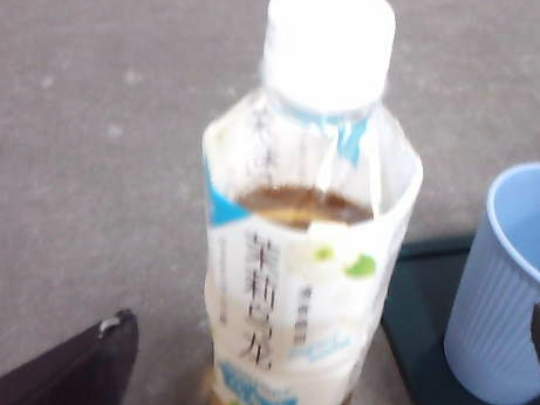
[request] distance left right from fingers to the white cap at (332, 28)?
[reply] 2 mm left
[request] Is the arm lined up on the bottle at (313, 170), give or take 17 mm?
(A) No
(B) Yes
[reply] (A)
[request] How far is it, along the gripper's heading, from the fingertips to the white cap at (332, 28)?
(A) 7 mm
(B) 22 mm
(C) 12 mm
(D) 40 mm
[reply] (B)
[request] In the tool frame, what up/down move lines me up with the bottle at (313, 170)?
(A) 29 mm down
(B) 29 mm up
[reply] (B)
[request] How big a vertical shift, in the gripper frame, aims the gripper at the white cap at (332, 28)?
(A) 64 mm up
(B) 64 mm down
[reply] (A)
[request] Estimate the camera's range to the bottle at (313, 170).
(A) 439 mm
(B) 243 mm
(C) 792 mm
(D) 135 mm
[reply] (D)
